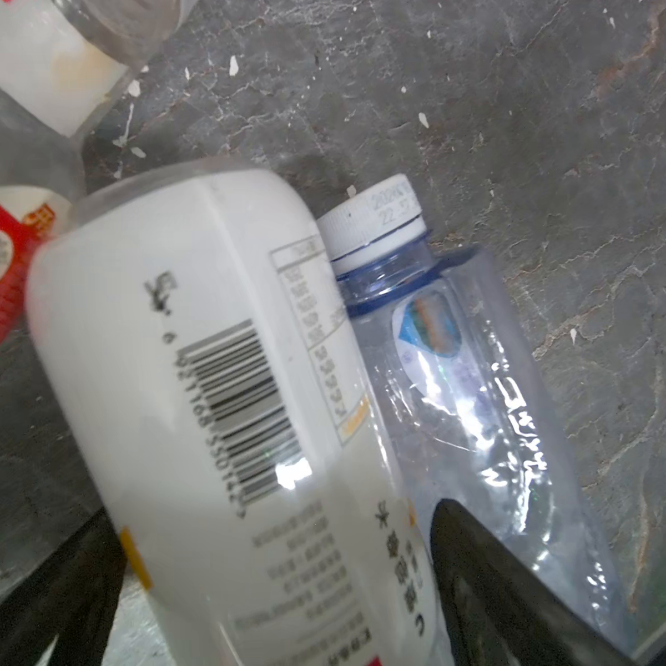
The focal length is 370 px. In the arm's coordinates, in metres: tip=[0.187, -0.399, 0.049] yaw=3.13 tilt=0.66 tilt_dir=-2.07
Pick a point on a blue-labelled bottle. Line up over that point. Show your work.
Blue-labelled bottle: at (449, 366)
Going straight down, the gripper lands at: (277, 530)
Error right in the picture ≈ 0.044 m
Error up in the picture ≈ 0.039 m
Picture right, in the arm's axes = (cos(yaw), sin(yaw)) = (cos(3.13), sin(3.13)) = (-1.000, 0.012)
Picture up, in the arm's axes = (-sin(yaw), cos(yaw)) = (-0.012, -1.000)
Move = error right × picture right + error up × picture up = 0.044 × (-1.000, 0.012) + 0.039 × (-0.012, -1.000) = (-0.044, -0.038) m
Goal = tip + move = (0.187, -0.399) + (-0.044, -0.038) = (0.143, -0.437) m
Distance to move = √((-0.044)² + (-0.038)²) = 0.058 m
Lined up before moving (within 0.02 m)? 0.058 ≥ 0.02, so no
